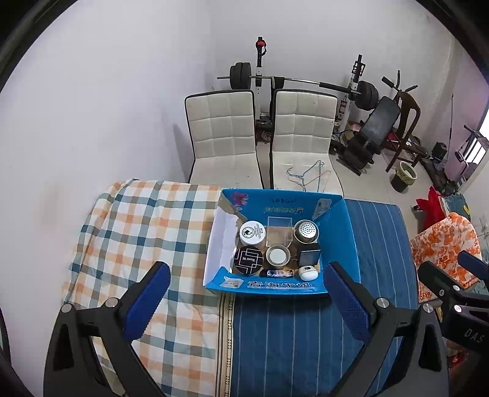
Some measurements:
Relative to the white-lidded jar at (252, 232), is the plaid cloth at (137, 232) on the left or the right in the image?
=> left
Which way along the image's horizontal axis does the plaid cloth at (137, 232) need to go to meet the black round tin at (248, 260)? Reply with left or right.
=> right
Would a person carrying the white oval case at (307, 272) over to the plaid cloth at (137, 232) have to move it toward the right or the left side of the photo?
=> left
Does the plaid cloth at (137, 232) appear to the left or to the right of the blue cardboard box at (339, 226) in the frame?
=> left
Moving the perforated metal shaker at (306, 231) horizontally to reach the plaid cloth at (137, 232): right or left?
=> left
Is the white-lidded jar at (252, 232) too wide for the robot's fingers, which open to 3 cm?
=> yep
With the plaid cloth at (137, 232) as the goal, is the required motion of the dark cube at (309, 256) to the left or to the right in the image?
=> left
